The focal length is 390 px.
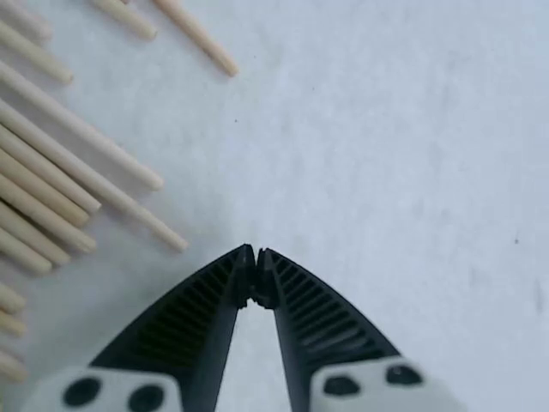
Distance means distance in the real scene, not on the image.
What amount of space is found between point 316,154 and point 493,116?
106 millimetres

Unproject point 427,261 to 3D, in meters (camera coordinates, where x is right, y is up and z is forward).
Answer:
(0.073, -0.028, 0.194)

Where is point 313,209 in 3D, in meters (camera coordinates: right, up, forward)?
(0.014, -0.001, 0.170)

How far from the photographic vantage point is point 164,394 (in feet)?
0.245

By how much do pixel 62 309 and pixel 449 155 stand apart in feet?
0.601

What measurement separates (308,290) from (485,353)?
0.152 meters

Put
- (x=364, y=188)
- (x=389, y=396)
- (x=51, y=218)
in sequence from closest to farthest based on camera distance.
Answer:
(x=389, y=396) < (x=51, y=218) < (x=364, y=188)

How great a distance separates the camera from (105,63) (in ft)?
0.454

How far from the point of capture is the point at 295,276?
11.6 cm

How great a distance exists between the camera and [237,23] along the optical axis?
0.512ft

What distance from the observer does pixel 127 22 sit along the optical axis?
0.458 ft

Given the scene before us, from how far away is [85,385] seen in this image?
77 millimetres

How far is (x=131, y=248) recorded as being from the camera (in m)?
0.142

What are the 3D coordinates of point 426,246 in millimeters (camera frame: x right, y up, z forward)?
(72, -20, 194)

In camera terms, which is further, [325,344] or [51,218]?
[51,218]

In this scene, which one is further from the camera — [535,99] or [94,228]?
[535,99]

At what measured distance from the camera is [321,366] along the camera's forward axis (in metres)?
0.084

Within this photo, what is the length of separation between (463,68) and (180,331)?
0.601ft

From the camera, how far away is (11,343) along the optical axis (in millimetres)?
128

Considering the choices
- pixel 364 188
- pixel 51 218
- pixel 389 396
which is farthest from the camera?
pixel 364 188

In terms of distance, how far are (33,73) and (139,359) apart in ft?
0.330

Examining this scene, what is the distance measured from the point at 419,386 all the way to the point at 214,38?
0.447ft

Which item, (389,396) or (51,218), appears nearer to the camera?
(389,396)
